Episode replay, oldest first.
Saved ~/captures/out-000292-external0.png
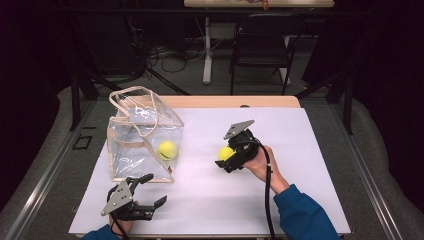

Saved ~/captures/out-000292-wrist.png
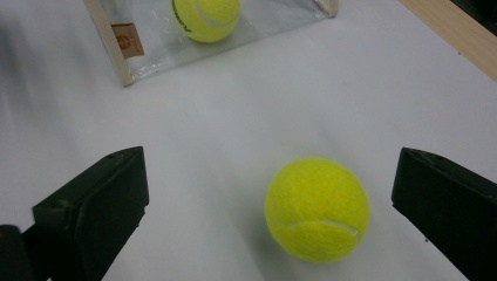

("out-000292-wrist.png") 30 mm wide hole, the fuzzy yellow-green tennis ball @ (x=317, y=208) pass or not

no

